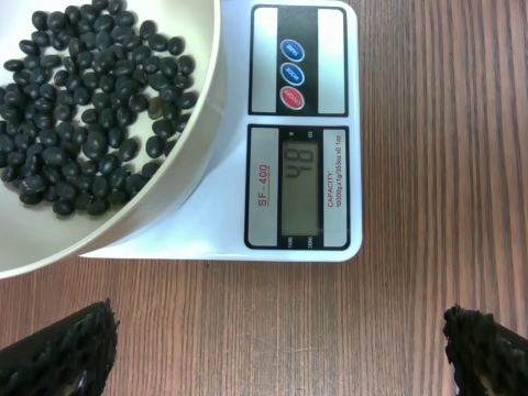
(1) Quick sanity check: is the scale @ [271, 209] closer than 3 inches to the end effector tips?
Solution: nope
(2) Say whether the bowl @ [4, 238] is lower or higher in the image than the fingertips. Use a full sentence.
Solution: The bowl @ [4, 238] is higher in the image.
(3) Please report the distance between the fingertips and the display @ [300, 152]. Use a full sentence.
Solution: The distance separating the display from the fingertips is 4.6 inches.
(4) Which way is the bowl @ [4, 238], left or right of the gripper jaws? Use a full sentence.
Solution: The lateral correction needed for the bowl is to the left.
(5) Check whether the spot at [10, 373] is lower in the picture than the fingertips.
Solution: Yep.
